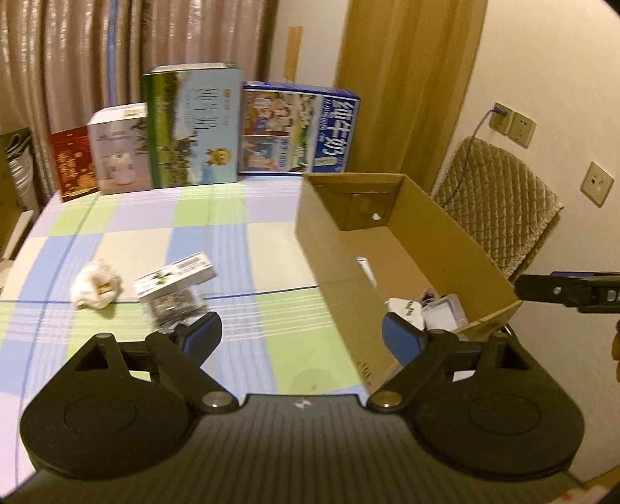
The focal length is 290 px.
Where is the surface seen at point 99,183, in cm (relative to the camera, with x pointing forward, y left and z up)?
(53.5, 46.6, 14.4)

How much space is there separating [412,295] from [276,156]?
1.477 ft

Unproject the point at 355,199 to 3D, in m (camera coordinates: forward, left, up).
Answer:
(0.532, -0.099, 0.089)

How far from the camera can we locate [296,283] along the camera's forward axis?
462 mm

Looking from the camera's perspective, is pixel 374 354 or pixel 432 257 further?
pixel 432 257

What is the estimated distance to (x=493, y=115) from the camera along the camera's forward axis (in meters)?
0.71

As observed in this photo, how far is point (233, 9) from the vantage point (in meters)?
1.04

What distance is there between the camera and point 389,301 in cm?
41.3

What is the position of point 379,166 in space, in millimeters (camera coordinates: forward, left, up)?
(907, -254, 263)

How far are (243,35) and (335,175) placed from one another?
46.69 inches

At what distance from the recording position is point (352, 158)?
2.810 ft

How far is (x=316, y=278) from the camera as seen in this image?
46.1 cm

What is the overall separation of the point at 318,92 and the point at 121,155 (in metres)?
0.46

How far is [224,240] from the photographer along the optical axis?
20.13 inches

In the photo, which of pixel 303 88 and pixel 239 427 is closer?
pixel 239 427

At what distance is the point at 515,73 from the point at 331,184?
2.436 feet

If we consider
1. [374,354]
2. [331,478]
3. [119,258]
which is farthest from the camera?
[119,258]

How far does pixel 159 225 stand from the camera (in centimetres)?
51.5

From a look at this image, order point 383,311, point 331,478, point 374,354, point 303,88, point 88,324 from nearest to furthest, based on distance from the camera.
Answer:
point 331,478 < point 383,311 < point 374,354 < point 88,324 < point 303,88

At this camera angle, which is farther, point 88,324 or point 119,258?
point 119,258

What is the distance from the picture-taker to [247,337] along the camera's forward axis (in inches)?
14.67

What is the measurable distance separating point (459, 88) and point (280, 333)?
3.141ft

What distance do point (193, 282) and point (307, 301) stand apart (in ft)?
0.58
